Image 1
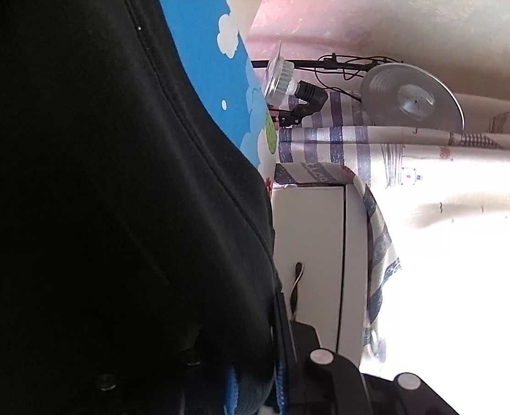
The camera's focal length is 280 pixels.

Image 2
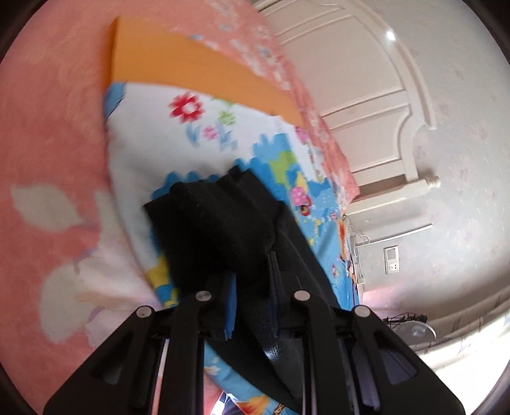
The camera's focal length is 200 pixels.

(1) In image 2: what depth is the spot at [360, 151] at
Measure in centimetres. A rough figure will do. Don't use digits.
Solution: Eighty-two centimetres
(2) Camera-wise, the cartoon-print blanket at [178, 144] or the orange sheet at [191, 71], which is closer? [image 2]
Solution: The cartoon-print blanket
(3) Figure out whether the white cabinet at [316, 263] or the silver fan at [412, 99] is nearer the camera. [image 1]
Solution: The white cabinet
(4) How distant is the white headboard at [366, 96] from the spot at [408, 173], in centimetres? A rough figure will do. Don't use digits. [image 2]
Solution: Forty-two centimetres
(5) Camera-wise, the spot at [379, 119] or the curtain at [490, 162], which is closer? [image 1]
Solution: The curtain at [490, 162]
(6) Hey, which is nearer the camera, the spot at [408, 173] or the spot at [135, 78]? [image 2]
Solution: The spot at [135, 78]
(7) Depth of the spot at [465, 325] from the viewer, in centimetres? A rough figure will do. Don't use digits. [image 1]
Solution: Fifty-two centimetres
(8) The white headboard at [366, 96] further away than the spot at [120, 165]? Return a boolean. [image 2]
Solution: True
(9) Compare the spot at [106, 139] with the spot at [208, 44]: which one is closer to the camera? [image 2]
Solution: The spot at [106, 139]
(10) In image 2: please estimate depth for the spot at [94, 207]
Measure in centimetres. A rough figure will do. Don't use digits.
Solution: Ten centimetres
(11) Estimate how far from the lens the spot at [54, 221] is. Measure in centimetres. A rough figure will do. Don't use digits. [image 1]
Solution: Twelve centimetres
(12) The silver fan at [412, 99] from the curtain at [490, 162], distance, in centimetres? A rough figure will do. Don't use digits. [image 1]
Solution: Twenty-six centimetres
